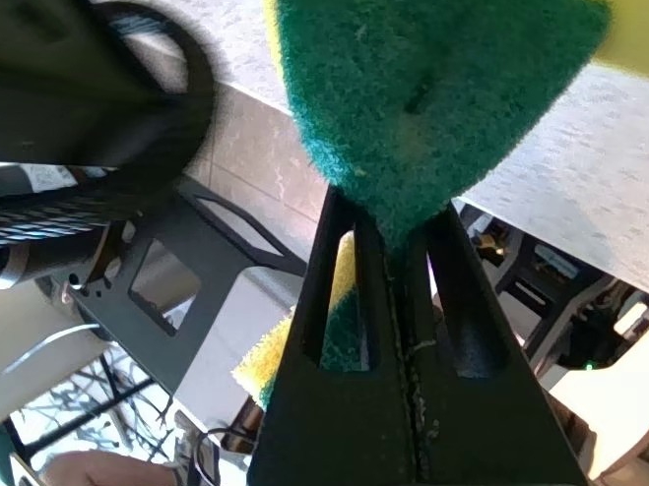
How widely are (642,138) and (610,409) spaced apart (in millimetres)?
904

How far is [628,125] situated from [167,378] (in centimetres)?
37.4

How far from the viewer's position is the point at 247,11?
34.5cm

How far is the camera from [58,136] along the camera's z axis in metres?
0.088

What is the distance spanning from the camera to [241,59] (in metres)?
0.364

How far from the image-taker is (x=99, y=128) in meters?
0.091

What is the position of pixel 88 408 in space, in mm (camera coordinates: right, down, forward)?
(-932, 650, 2522)

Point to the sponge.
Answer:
(411,49)

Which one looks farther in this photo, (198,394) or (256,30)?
(198,394)

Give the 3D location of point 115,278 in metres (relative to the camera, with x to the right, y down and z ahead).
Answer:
(-0.168, 0.028, 0.511)

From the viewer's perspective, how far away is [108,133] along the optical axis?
0.093m

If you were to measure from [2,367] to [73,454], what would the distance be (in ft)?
1.933

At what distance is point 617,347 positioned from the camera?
102.0 centimetres

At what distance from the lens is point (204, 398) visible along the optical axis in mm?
477

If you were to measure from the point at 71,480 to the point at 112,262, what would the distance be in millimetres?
1764

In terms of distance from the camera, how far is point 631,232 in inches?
10.98

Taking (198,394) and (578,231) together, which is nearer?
(578,231)
